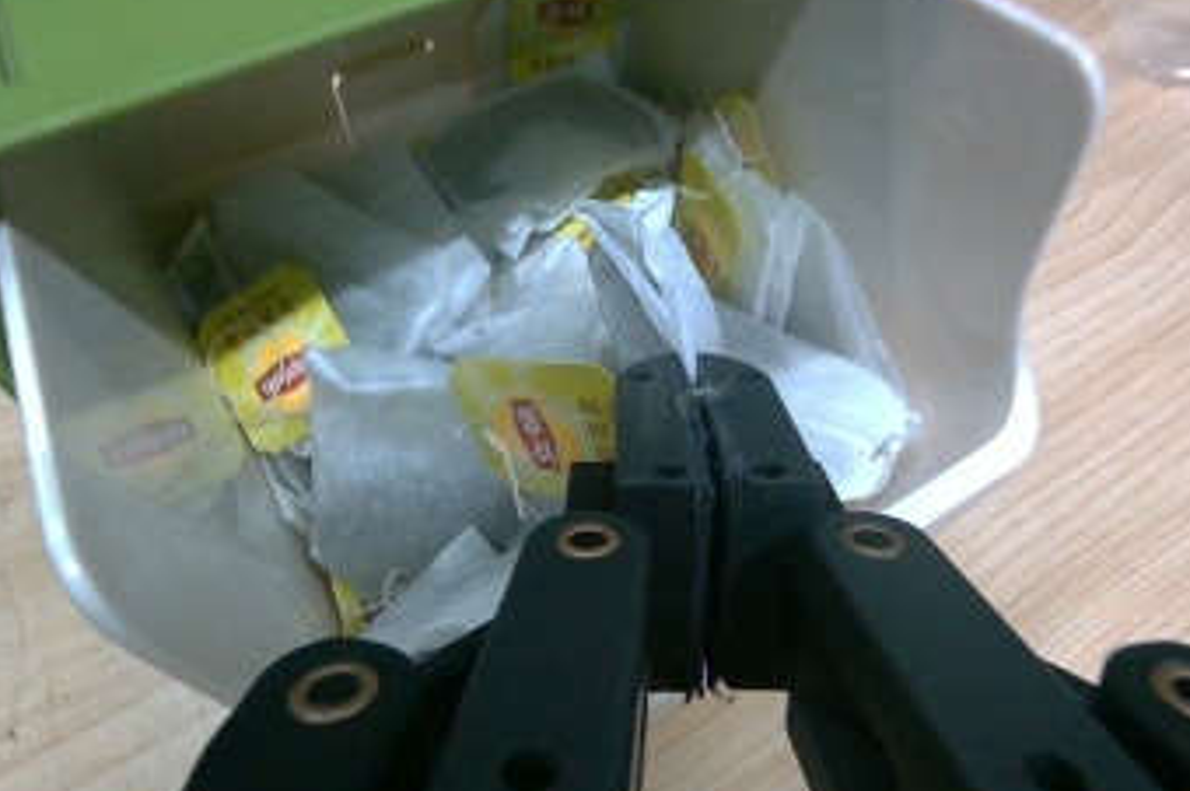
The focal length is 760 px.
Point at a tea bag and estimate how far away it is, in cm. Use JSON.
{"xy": [407, 488], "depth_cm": 13.8}
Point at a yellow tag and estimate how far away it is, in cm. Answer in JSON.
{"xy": [537, 404], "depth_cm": 12.9}
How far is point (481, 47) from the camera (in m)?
0.18
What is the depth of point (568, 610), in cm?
6.5
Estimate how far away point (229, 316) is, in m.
0.15
